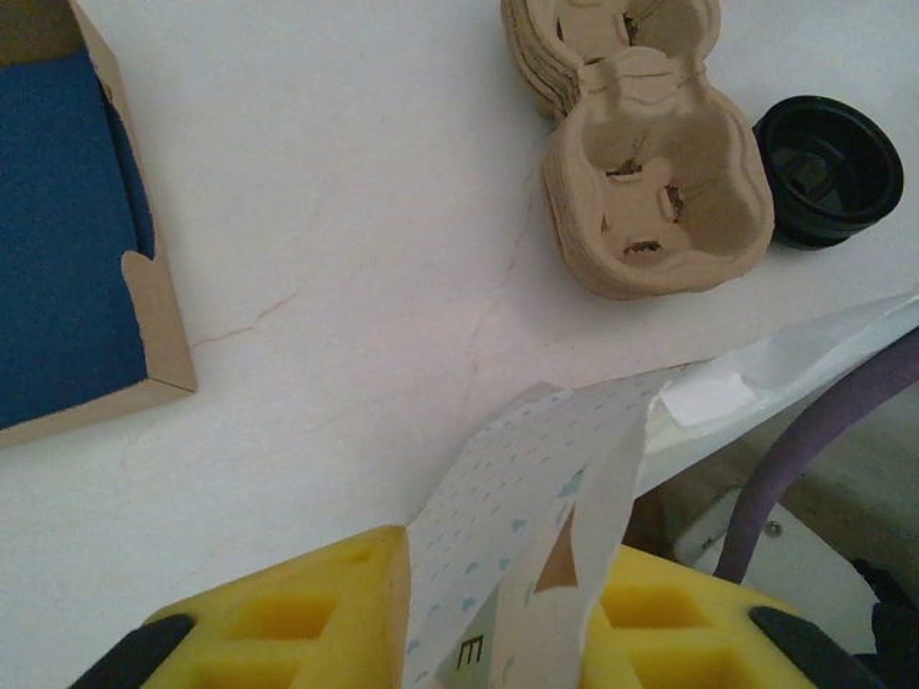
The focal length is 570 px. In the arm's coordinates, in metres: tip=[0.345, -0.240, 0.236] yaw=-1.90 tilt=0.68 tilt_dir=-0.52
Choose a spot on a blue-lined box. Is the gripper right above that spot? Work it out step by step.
Blue-lined box: pixel (72, 259)
Going straight down, the gripper lands at: (406, 494)
Offset right in the image ≈ -0.178 m
Offset up in the image ≈ 0.122 m
Image right, in the arm's axes = (cos(yaw), sin(yaw)) = (cos(-1.90), sin(-1.90)) = (-0.323, -0.946)
Image up, in the arm's axes = (-sin(yaw), cos(yaw)) = (0.946, -0.323)
Move = offset right · image right + offset up · image up = -0.178 · (-0.323, -0.946) + 0.122 · (0.946, -0.323) = (0.173, 0.129) m
Goal = tip + move = (0.345, -0.240) + (0.173, 0.129) = (0.518, -0.111) m
Distance to move = √(0.173² + 0.129²) = 0.216 m
Lined up (within 0.02 m)? 0.216 ≥ 0.02, so no
